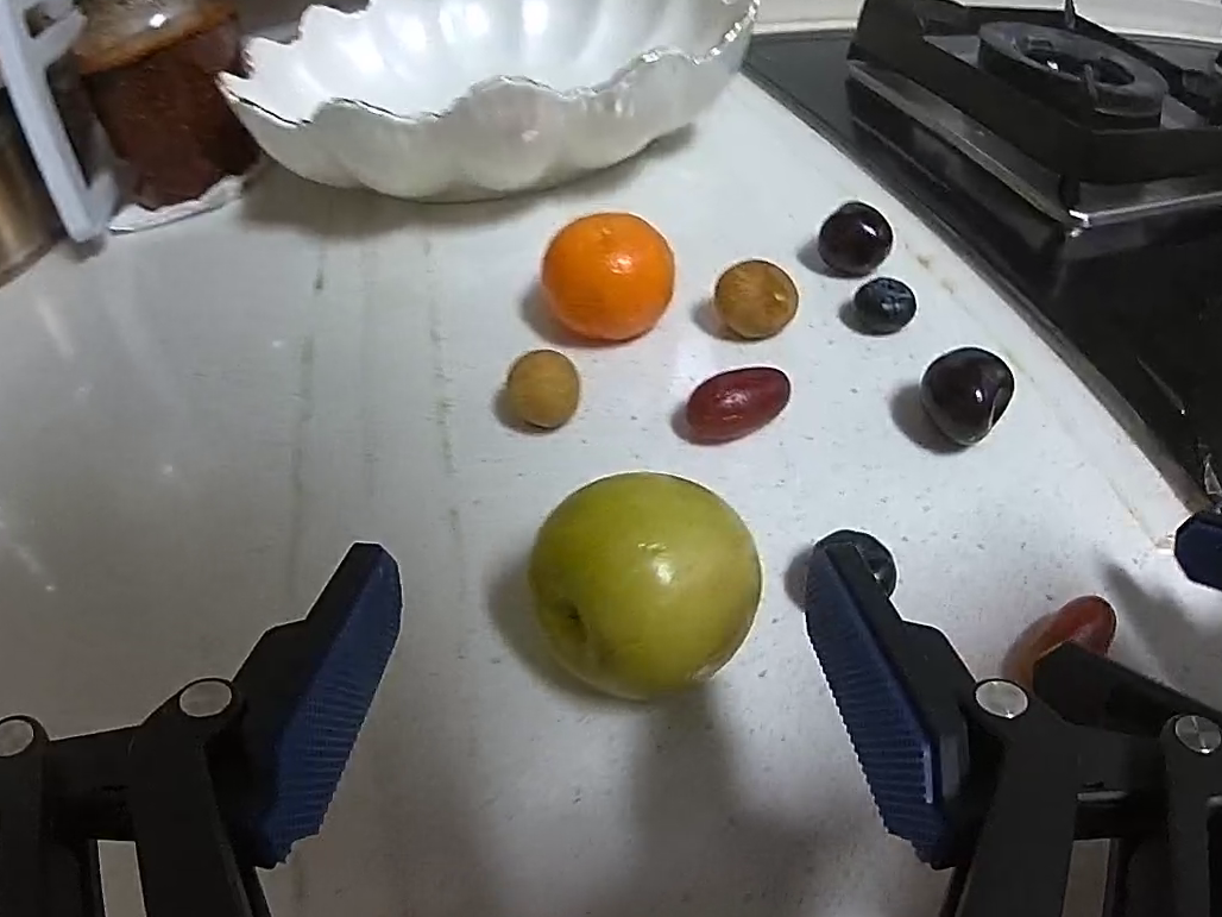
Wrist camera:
width (the green apple)	1.9 inches
estimated depth of the red sauce jar	12.6 inches
the empty white scalloped bowl/the black gas stove farther from lens	The empty white scalloped bowl
